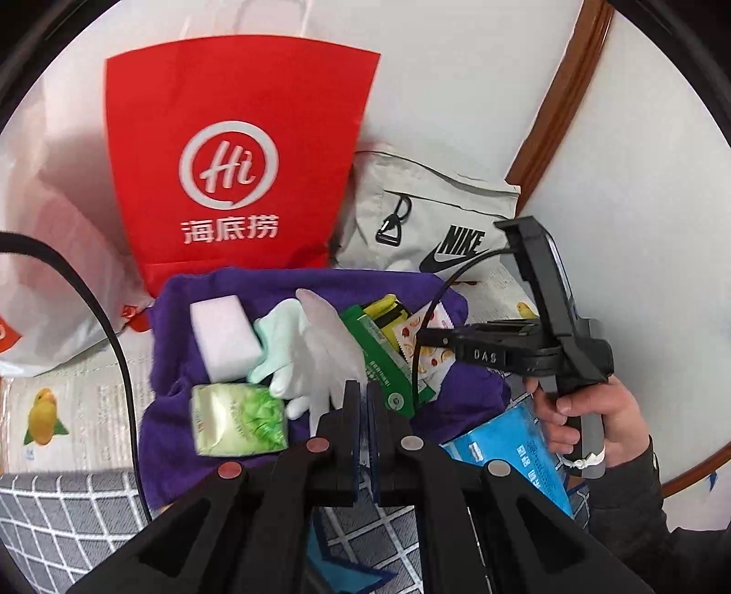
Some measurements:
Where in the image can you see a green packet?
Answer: 383,365
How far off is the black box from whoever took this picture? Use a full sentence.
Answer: I can't find the black box in this picture.
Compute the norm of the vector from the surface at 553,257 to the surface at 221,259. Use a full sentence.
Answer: The actual distance between the surface at 553,257 and the surface at 221,259 is close to 11.6 in.
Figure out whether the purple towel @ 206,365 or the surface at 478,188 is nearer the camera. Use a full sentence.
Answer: Between the surface at 478,188 and the purple towel @ 206,365, the one that comes first in depth is the purple towel @ 206,365.
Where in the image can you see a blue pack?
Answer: 511,453
